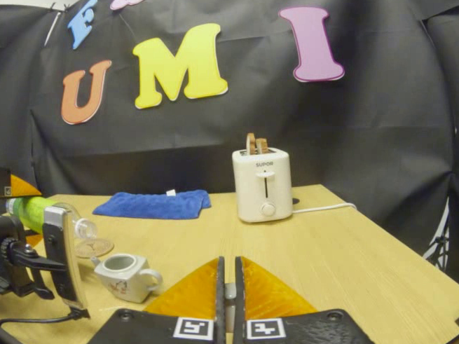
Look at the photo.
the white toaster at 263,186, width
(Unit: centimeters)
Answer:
12.0 cm
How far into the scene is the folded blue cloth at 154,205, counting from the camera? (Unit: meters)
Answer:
0.651 m
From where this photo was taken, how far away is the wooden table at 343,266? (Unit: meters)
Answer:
0.278 m
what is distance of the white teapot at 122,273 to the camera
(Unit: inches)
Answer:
8.9 in
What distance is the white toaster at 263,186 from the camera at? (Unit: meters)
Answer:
0.479 m
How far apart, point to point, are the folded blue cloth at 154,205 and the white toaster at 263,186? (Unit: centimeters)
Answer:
34.6 cm
